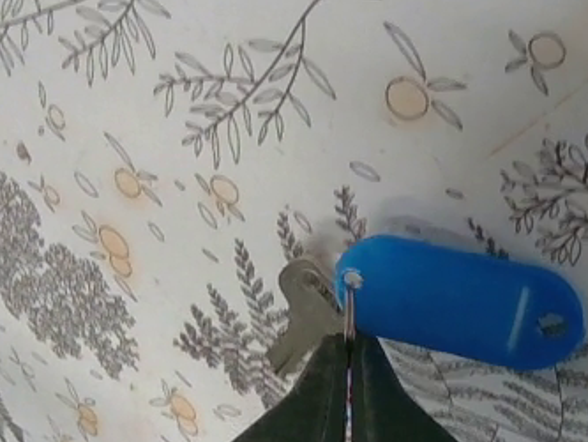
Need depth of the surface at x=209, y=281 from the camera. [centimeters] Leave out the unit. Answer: 18.7
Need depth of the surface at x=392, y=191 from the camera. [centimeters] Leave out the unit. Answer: 13.9
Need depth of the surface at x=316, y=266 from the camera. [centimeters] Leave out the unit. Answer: 16.1
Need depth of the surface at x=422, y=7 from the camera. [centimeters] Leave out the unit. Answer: 11.9
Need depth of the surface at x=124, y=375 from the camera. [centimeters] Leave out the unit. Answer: 23.7
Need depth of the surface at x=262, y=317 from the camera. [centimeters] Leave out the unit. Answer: 18.1
